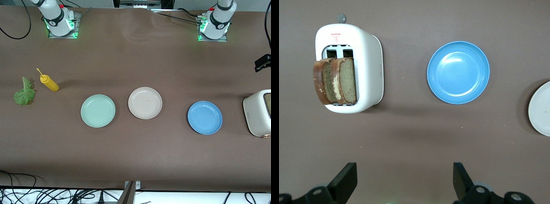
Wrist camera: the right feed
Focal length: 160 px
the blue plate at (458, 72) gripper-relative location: right by 14.9 centimetres, up by 13.2 centimetres and forward by 38.8 centimetres
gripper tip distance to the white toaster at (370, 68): 32.6 centimetres
